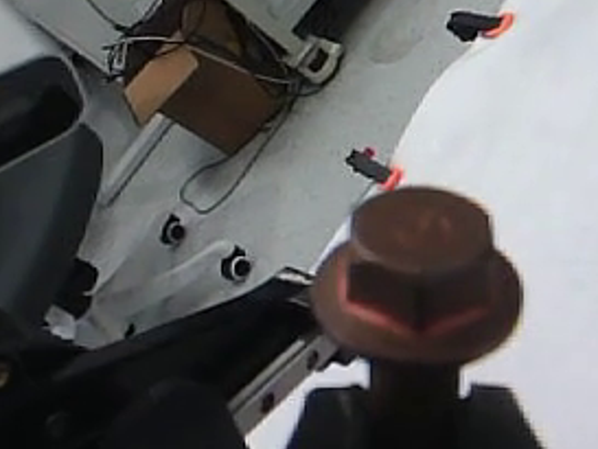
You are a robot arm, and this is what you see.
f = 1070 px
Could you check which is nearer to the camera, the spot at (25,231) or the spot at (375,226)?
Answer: spot at (375,226)
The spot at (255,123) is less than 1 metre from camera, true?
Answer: No
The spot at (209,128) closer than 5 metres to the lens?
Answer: Yes
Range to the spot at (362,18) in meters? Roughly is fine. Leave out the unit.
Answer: 2.3
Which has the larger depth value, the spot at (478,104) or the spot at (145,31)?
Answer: spot at (145,31)
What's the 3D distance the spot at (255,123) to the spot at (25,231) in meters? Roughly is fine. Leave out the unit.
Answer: 0.7
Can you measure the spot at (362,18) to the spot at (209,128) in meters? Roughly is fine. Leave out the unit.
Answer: 0.4
